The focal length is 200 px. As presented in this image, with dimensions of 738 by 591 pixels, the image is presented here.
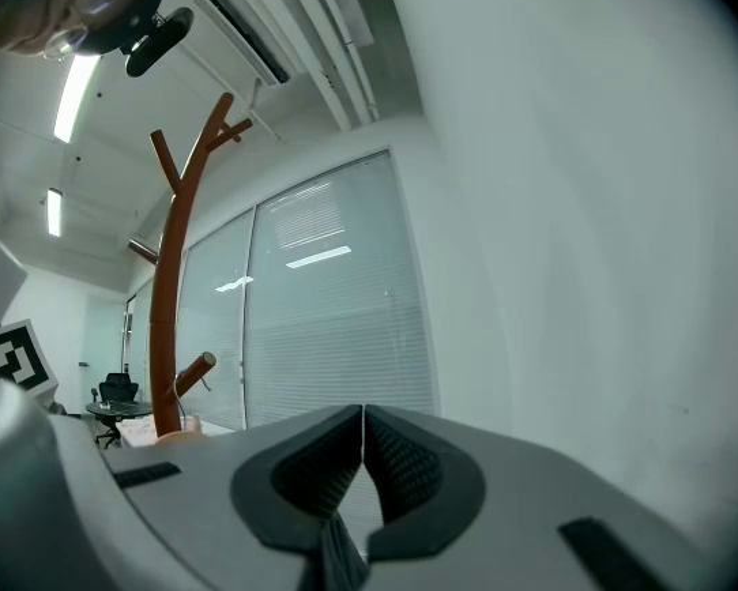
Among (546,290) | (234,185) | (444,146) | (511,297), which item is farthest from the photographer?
(234,185)

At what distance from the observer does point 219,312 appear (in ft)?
4.106

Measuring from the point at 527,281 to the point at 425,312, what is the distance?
0.432 meters

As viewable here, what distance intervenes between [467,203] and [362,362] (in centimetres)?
87.2

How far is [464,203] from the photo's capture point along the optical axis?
90.4 cm

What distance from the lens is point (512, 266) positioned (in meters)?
0.549

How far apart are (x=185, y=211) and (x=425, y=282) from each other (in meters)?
0.828

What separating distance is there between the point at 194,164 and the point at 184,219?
0.089 metres

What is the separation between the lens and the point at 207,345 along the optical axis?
1224 millimetres

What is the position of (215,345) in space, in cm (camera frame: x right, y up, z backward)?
(-105.6, -33.6, -119.1)

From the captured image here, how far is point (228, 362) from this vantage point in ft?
3.656

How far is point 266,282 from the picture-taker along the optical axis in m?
1.162

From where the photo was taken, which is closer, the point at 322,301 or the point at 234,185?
the point at 322,301

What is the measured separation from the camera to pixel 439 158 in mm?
1022

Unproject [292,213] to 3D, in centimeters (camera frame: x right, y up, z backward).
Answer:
(-50.0, 54.3, -124.9)

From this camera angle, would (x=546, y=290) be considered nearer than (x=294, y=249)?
Yes

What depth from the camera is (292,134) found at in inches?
61.00

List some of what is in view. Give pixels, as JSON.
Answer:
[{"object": "plain white wall", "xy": [582, 230]}]
